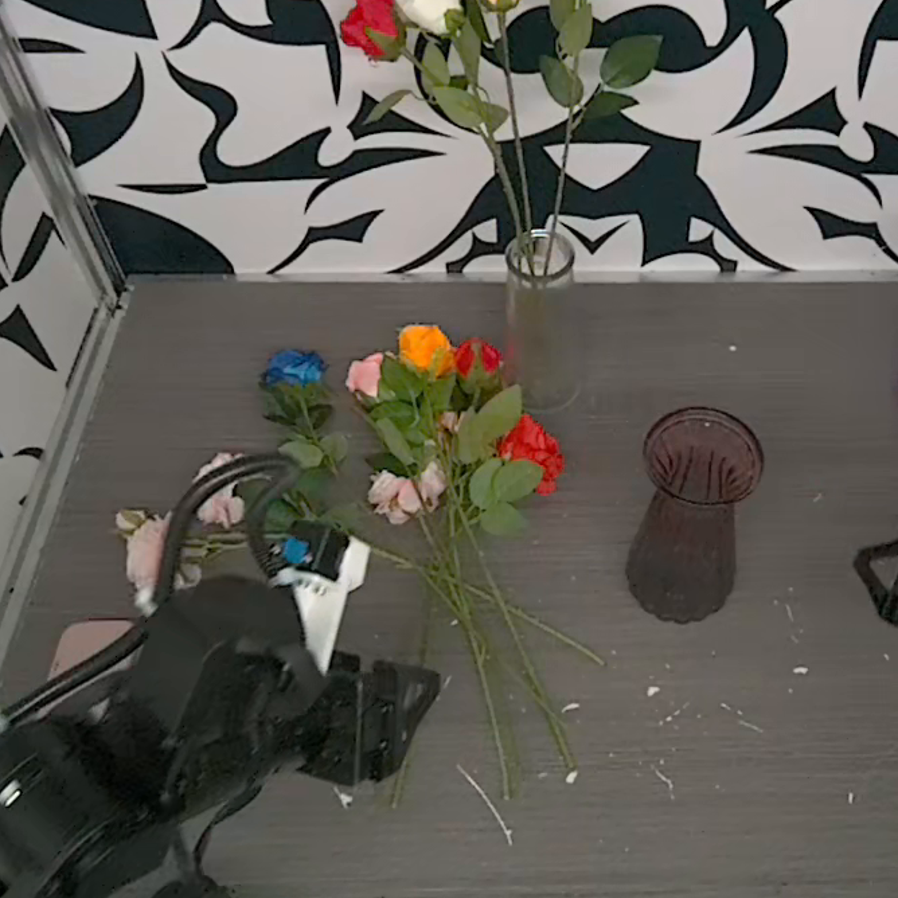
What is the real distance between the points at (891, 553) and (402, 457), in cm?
48.4
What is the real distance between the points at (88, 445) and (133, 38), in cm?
43.4
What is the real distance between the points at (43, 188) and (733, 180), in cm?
78.0
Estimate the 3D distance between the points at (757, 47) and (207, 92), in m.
0.580
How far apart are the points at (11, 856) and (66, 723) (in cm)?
6.1
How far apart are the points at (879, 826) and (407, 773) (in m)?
0.396
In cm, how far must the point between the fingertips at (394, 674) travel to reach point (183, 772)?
20.5
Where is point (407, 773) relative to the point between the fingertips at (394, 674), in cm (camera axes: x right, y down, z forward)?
-1.4, 13.2, 16.9
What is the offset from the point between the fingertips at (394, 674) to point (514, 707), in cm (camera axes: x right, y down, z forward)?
7.4, 8.7, 20.3
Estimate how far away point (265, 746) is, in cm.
55.1
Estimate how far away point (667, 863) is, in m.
0.821
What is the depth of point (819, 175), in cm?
118.6
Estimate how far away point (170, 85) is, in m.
1.080
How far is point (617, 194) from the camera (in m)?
1.194
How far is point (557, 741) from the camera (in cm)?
87.9
